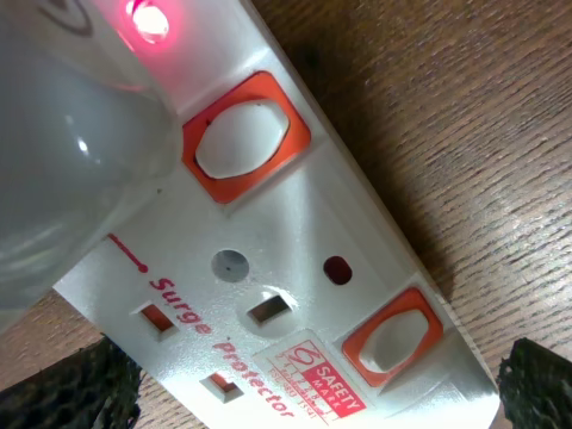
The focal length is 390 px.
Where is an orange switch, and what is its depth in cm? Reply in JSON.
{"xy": [402, 331], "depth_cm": 8.6}
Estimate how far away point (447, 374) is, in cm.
9.1
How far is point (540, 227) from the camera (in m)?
0.102
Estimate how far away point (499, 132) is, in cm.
9.2
